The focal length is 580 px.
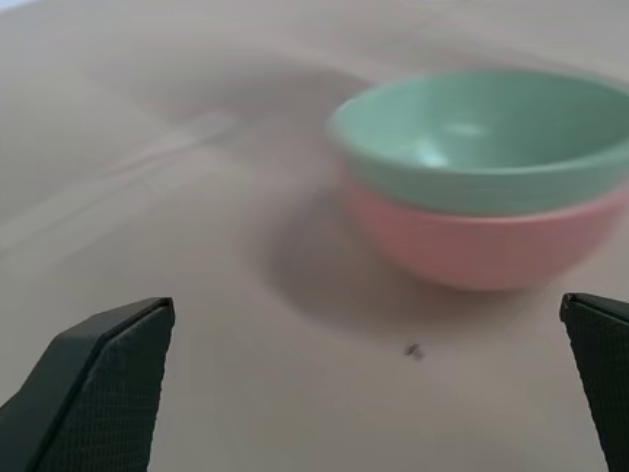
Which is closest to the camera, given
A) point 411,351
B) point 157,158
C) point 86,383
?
point 86,383

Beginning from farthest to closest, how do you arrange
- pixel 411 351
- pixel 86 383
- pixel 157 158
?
pixel 157 158
pixel 411 351
pixel 86 383

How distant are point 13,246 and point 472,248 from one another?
0.795 feet

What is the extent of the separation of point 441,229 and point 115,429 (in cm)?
16.1

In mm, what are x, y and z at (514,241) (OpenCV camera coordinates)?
(72, 2, 207)

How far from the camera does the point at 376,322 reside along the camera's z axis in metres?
0.244

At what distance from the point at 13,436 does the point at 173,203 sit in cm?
27.8

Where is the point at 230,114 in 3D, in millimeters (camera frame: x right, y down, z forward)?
(-59, -86, 411)

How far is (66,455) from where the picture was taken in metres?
0.061

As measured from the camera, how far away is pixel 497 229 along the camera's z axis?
0.205 metres

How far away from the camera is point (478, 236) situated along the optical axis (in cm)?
20.9

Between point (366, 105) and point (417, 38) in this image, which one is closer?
point (366, 105)

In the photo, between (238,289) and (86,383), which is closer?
(86,383)

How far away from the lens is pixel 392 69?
1.462ft

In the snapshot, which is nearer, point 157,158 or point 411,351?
point 411,351

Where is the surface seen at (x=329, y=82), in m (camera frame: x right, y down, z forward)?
(0.012, -0.115, 0.437)

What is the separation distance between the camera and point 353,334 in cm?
24.1

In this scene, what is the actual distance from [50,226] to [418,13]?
37.4cm

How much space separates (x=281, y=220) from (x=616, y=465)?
238 millimetres

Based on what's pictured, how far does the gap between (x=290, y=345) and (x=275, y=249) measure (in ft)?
0.209

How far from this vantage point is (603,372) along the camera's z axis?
8.8 centimetres

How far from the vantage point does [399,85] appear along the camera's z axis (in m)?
0.285

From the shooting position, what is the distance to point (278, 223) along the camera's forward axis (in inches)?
12.06
